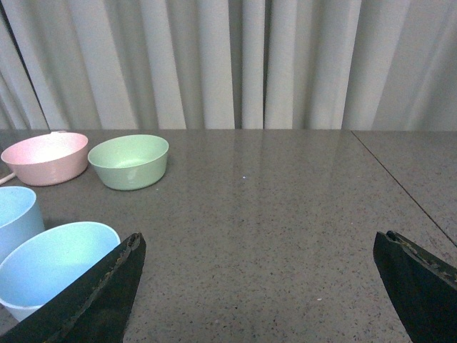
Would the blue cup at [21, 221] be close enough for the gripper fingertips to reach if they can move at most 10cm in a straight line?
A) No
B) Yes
A)
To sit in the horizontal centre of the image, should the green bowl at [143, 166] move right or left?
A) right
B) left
A)
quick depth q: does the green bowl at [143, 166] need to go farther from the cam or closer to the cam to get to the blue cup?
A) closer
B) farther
A)
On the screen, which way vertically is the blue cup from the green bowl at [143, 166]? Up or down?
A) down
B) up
A)
